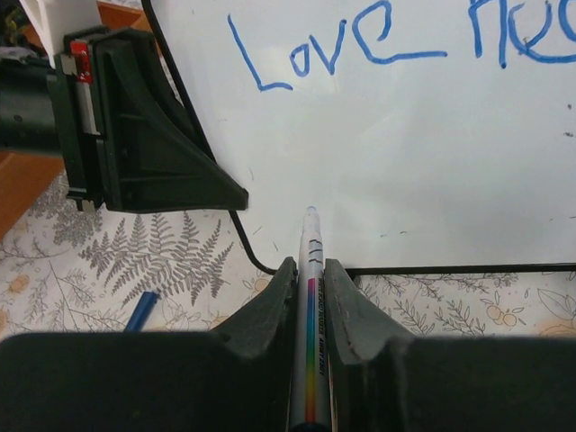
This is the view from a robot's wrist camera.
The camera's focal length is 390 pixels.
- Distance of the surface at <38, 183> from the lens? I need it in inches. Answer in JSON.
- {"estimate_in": 16.9}
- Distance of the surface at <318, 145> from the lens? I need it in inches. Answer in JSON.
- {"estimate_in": 8.9}
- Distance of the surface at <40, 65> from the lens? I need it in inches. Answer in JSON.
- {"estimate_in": 9.0}
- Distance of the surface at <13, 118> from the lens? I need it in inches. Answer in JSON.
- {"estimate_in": 8.8}
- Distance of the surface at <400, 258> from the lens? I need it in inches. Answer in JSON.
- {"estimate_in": 10.0}
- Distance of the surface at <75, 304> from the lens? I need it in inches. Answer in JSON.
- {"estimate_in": 13.9}
